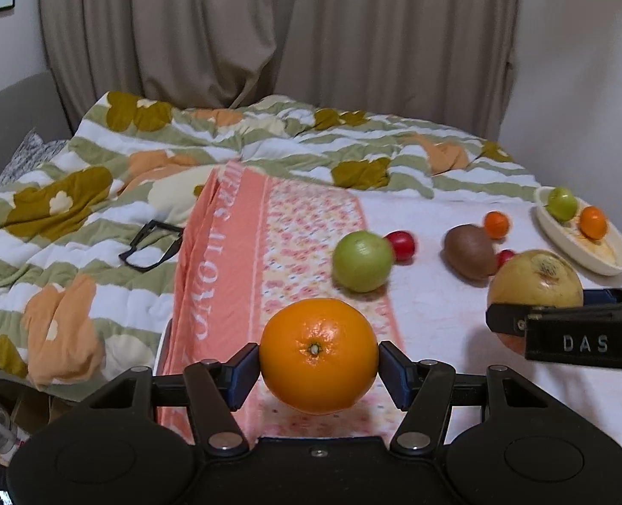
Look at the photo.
The striped quilt at pixel <85, 201> sits 69 cm from the camera.
The range from the camera to the pink flowered cloth at pixel <303, 218> is 35 cm.
Comparing the red cherry tomato at pixel <401, 246> and the green apple at pixel <363, 261>, the smaller distance from the camera belongs to the green apple.
Looking through the camera, the yellow apple at pixel <535, 282> is about 15 cm away.
In camera coordinates, pixel <135, 85> has a depth of 112 cm.
Of the brown kiwi at pixel <469, 252> and the small orange fruit at pixel <497, 224>, the more distant from the viewpoint is the small orange fruit.
